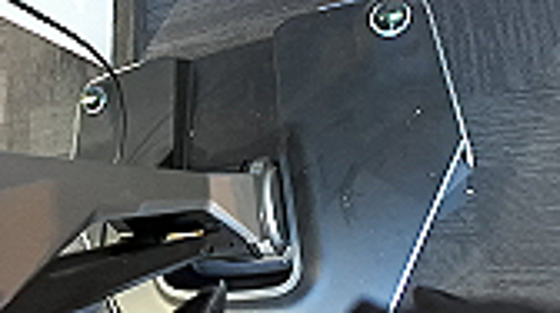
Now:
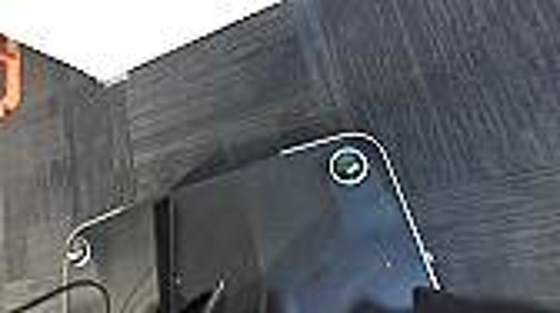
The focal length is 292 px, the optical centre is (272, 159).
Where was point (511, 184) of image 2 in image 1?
[532, 99]
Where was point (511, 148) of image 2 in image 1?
[540, 64]
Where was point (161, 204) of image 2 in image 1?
[183, 63]
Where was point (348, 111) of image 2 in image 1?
hidden
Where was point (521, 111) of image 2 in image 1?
[557, 28]
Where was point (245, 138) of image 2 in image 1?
[268, 36]
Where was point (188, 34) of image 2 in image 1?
out of view
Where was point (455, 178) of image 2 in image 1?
[477, 89]
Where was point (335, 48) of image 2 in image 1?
out of view
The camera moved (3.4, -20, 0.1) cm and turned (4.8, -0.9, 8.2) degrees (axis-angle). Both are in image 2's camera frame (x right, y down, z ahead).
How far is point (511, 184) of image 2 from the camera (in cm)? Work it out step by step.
Match in image 1: (532, 99)
Lens distortion: small
Corrected for the turn = (532, 99) rotated by (-4.8, 0.9, -8.2) degrees = (526, 87)
Parallax in y = 87 - 184 = -97 px
Pixels from centre = 87 - 159 = -72 px
Depth = (focal length * move down - pixels from centre * move ahead) / parallax = (292 * (-20) - (-72) * 0.1) / (-97) = (-5840 - (-7.2)) / (-97) = -5832.8 / (-97) = 60.1 cm
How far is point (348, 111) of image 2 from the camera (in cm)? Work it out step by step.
Match in image 1: hidden, so can't triangulate
Depth by eye: about 72.1 cm
